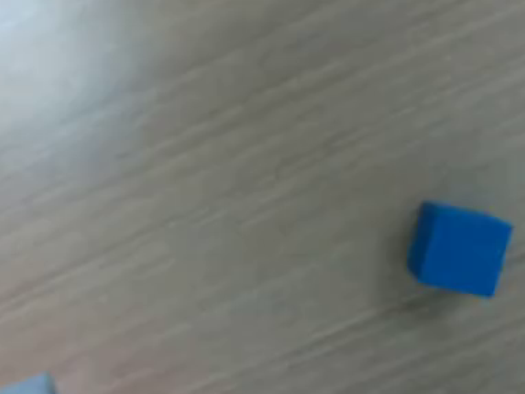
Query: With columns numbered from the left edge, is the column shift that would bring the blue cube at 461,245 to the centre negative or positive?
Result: Negative.
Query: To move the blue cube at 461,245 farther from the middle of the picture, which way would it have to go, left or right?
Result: Right.
